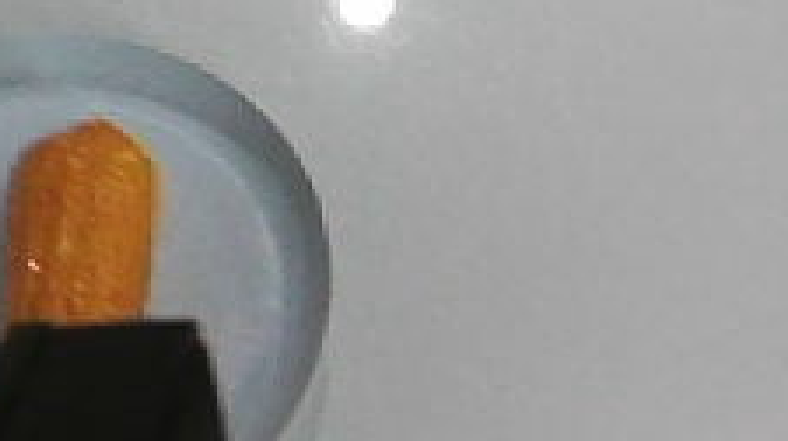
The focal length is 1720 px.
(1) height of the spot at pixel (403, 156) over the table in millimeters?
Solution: approx. 0mm
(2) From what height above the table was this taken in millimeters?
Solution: approx. 546mm
